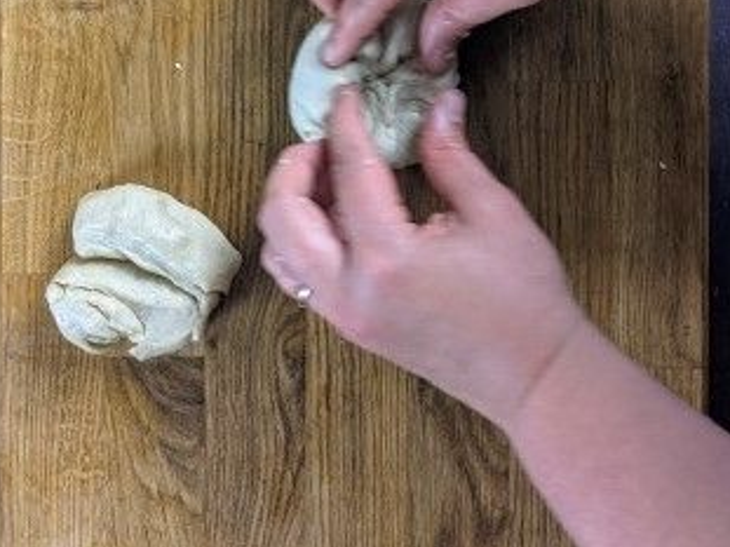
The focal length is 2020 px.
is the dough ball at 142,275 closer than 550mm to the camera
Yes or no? No
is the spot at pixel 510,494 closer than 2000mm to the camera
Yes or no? Yes
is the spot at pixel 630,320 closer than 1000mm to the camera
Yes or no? Yes
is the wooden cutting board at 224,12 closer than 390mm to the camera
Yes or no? No
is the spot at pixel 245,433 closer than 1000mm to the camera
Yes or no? Yes
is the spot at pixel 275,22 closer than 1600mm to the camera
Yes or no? Yes
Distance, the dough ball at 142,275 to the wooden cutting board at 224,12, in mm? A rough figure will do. 116
